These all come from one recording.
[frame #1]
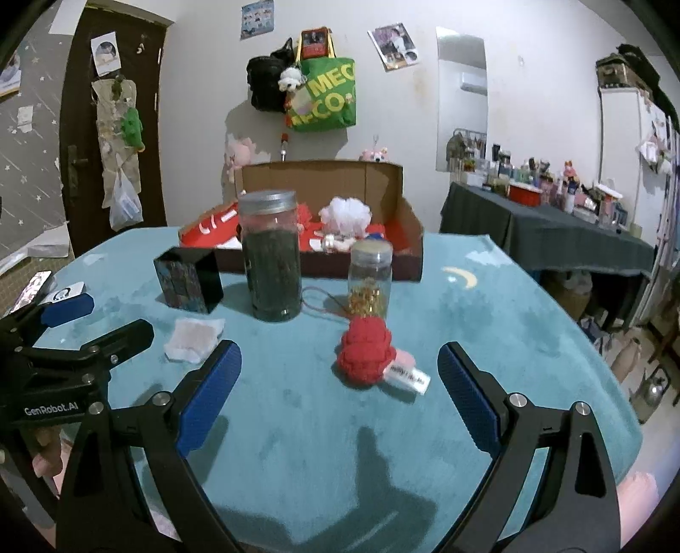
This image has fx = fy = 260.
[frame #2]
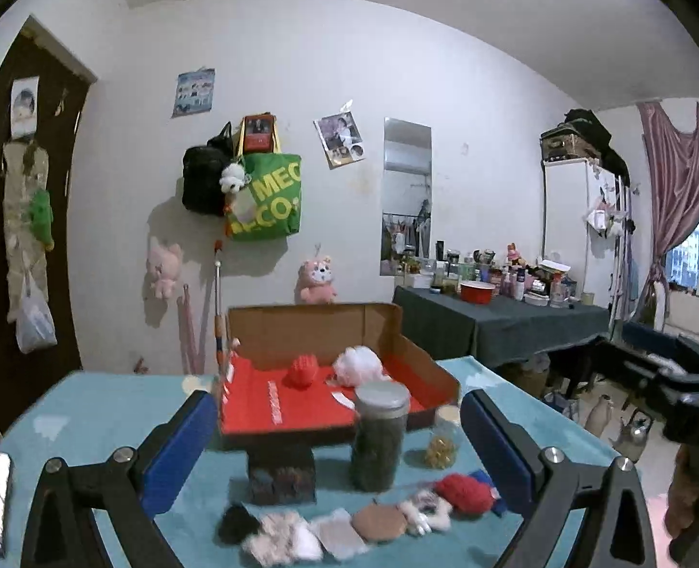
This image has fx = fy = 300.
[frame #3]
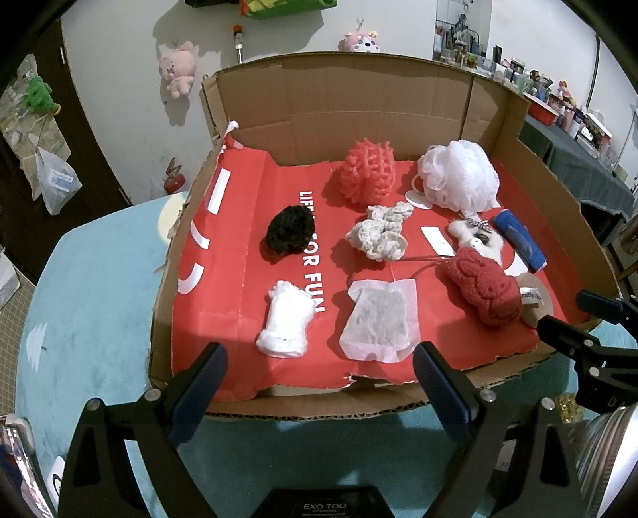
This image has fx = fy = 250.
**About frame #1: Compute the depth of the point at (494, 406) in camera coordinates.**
6.2 centimeters

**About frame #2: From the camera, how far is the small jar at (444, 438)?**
30.8 centimeters

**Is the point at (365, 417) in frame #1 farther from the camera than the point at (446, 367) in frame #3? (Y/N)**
Y

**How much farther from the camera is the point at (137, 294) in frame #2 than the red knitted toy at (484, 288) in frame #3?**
107.2 centimeters

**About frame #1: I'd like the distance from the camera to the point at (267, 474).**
12.0 centimeters

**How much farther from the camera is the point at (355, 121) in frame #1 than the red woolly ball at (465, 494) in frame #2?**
87.7 centimeters

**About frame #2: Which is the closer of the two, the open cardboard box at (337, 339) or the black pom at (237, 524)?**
the black pom

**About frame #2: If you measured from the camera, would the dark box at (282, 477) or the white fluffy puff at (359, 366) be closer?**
the dark box

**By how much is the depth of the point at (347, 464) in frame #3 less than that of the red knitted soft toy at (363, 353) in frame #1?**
6.8 centimeters

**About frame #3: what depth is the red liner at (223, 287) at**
16.1 centimeters

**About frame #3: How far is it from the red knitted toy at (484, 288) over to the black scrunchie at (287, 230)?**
14.8 centimeters

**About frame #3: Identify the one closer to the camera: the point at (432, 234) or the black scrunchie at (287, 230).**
the black scrunchie at (287, 230)

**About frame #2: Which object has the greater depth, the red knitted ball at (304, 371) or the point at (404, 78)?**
the point at (404, 78)

